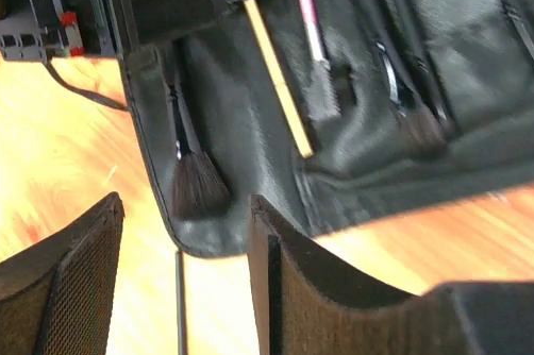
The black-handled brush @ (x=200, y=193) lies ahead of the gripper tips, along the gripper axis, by 7.8 centimeters.
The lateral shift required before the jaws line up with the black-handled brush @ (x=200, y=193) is 0.3 centimeters to the right.
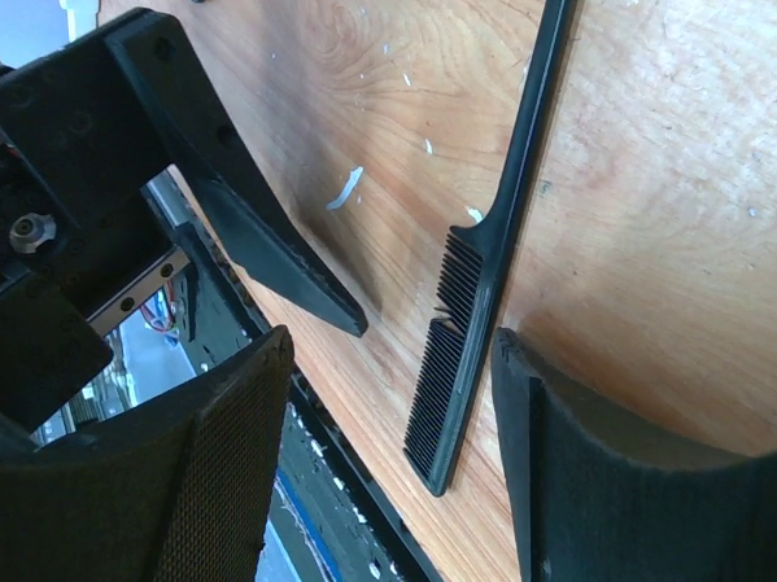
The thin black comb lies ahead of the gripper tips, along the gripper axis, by 2.0 centimeters.
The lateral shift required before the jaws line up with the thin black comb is 2.3 centimeters to the right.
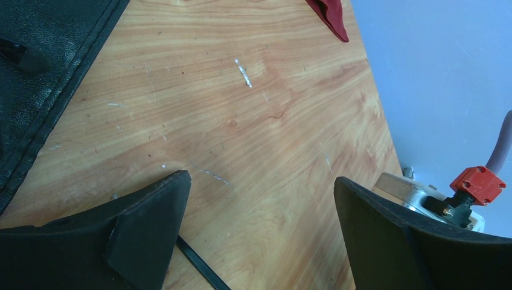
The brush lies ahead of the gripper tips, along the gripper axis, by 0.7 centimeters.
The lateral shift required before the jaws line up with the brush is 8.9 centimeters to the left.
